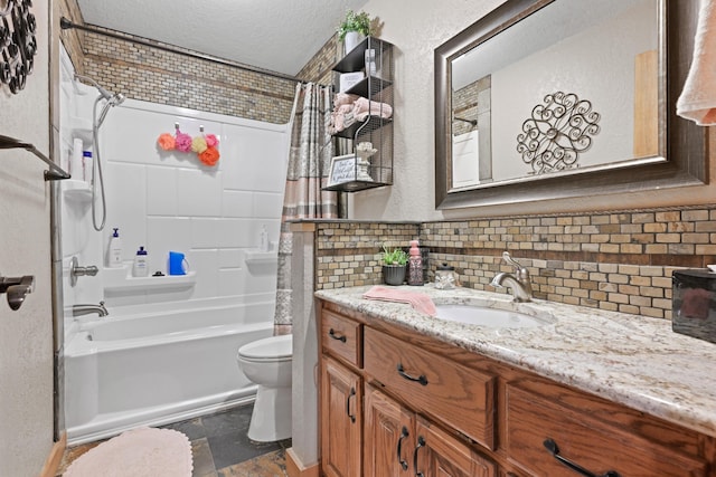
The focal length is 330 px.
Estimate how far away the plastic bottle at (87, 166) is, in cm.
240.0
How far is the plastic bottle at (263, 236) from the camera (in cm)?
326.0
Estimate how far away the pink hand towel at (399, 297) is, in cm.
120.1
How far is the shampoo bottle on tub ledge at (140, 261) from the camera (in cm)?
268.9
